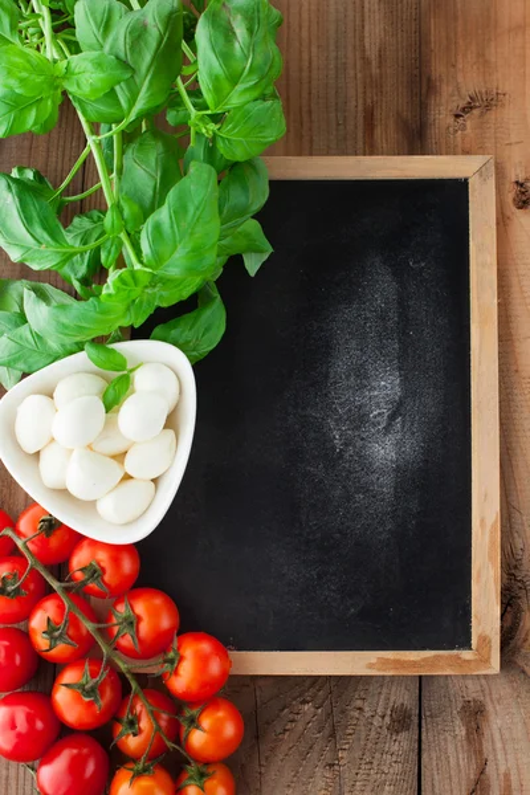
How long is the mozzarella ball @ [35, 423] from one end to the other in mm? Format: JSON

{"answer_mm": 27}

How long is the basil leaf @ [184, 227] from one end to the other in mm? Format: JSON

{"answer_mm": 51}

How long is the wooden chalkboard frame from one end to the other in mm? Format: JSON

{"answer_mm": 265}

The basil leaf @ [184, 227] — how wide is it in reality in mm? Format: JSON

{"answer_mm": 31}

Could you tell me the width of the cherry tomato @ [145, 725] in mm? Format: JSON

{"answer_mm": 31}

